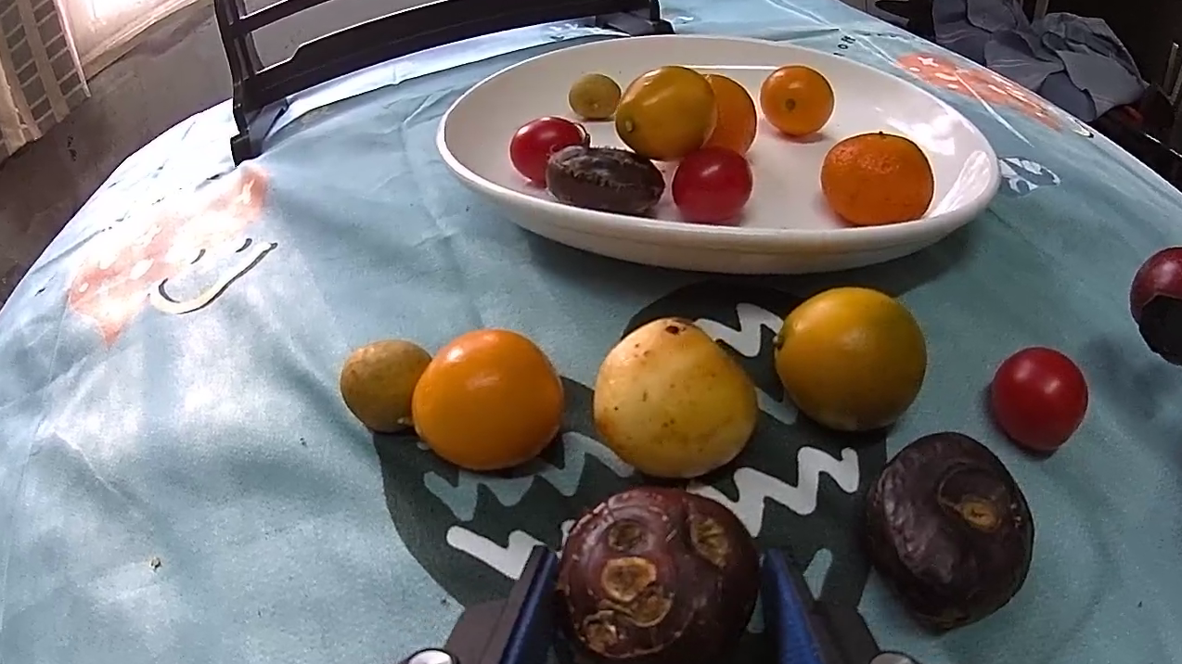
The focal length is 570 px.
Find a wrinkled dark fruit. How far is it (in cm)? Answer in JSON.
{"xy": [949, 529], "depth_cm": 10.8}
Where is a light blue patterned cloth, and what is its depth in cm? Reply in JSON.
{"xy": [197, 358], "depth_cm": 17.4}
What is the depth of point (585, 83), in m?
0.26
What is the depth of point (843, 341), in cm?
13.3
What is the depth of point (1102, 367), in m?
0.17
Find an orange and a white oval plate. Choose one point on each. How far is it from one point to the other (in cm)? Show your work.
Orange: at (491, 400), depth ≈ 13.1 cm
White oval plate: at (785, 233), depth ≈ 15.1 cm
Difference in the image plane ≈ 8.8 cm
Depth difference = 15.1 - 13.1 = 2.0 cm
Straight-line distance = sqrt(difference in the image plane^2 + depth difference^2) = sqrt(8.8^2 + 2.0^2) = 9.0 cm
